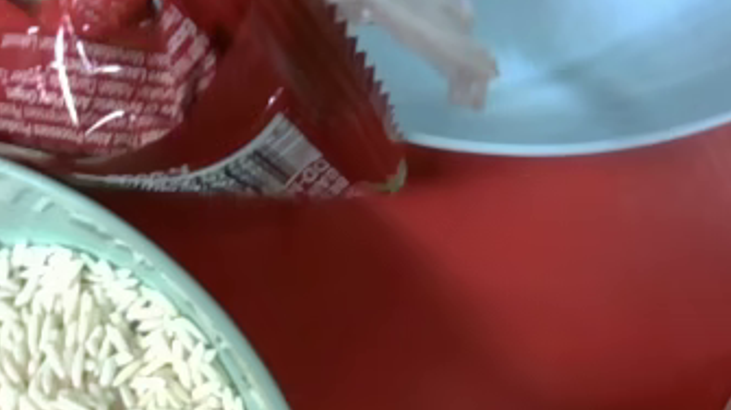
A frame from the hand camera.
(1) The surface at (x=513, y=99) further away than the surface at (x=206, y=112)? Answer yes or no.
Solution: Yes.
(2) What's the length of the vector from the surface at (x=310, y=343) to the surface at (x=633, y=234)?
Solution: Somewhere around 6.5 cm.
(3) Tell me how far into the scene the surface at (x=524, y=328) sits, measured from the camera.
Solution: The camera is 13.7 cm from the surface at (x=524, y=328).
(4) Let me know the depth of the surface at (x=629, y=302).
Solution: Maybe 13.8 cm.
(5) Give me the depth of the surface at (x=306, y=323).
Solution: Somewhere near 13.3 cm.
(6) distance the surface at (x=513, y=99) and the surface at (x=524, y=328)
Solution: Best guess: 4.4 cm.
